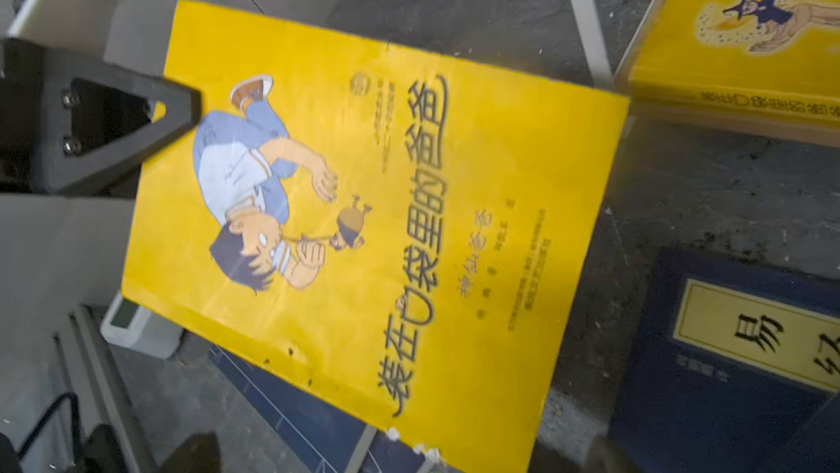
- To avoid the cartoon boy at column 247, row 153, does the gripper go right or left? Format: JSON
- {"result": "right"}
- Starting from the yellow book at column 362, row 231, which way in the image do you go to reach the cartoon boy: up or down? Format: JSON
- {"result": "up"}
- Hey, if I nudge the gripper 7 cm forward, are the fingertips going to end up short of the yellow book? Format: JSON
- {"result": true}
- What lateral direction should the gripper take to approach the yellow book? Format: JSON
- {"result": "left"}
